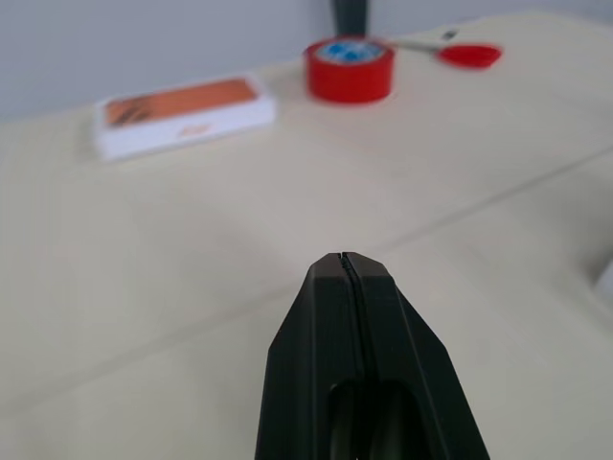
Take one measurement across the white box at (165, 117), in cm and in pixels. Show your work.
Physical span ≈ 19.1 cm
Endpoints: (94, 134), (269, 94)
Span in pixels = √((269 − 94)² + (134 − 94)²) = 180 px
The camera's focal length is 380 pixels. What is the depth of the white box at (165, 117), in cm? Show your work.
Distance from the camera = focal length × physical span ÷ span in pixels = 380 × 19.1 ÷ 180 = 40.3 cm
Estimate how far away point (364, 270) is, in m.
0.077
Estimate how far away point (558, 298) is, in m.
0.232
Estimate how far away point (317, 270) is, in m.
0.079
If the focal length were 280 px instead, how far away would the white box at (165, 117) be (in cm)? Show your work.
Distance from the camera = focal length × physical span ÷ span in pixels = 280 × 19.1 ÷ 180 = 29.7 cm
